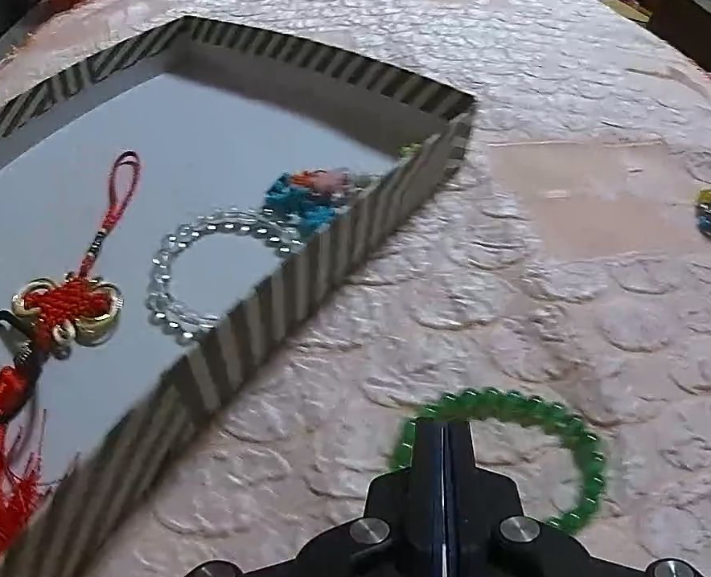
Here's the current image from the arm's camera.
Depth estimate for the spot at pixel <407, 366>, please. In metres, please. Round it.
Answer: approximately 0.16 m
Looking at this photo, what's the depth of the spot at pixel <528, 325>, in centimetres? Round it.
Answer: approximately 18 cm
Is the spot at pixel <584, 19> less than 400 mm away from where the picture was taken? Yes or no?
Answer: no
